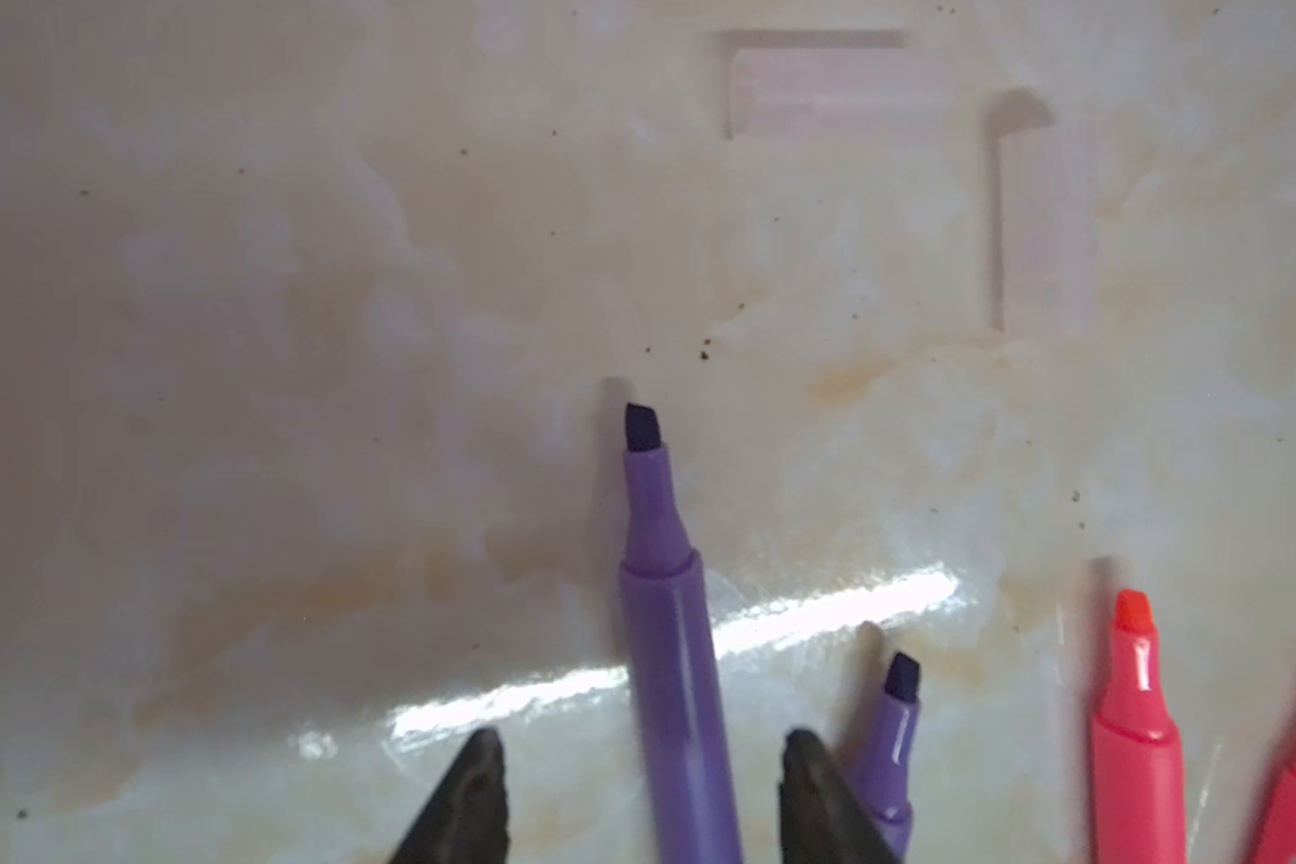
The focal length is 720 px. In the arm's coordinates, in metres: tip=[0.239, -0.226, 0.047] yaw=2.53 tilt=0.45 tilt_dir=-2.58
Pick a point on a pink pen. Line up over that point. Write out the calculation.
Pink pen: at (1135, 743)
Spot straight below the gripper: (604, 636)
Error right in the image ≈ 0.103 m
Error up in the image ≈ -0.024 m
Image right, in the arm's axes = (cos(yaw), sin(yaw)) = (cos(2.53), sin(2.53)) = (-0.819, 0.574)
Image up, in the arm's axes = (-sin(yaw), cos(yaw)) = (-0.574, -0.819)
Move = error right × image right + error up × image up = 0.103 × (-0.819, 0.574) + (-0.024) × (-0.574, -0.819) = (-0.071, 0.079) m
Target = tip + move = (0.239, -0.226) + (-0.071, 0.079) = (0.168, -0.147) m
Distance to move = √((-0.071)² + 0.079²) = 0.106 m
Lined up already (within 0.02 m)? 0.106 ≥ 0.02, so no
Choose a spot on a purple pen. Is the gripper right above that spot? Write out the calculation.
Purple pen: at (661, 581)
Spot straight below the gripper: (604, 636)
Error right in the image ≈ 0.009 m
Error up in the image ≈ 0.012 m
Image right, in the arm's axes = (cos(yaw), sin(yaw)) = (cos(2.53), sin(2.53)) = (-0.819, 0.574)
Image up, in the arm's axes = (-sin(yaw), cos(yaw)) = (-0.574, -0.819)
Move = error right × image right + error up × image up = 0.009 × (-0.819, 0.574) + 0.012 × (-0.574, -0.819) = (-0.014, -0.005) m
Target = tip + move = (0.239, -0.226) + (-0.014, -0.005) = (0.225, -0.231) m
Distance to move = √((-0.014)² + (-0.005)²) = 0.015 m
Lined up (within 0.02 m)? 0.015 < 0.02, so yes
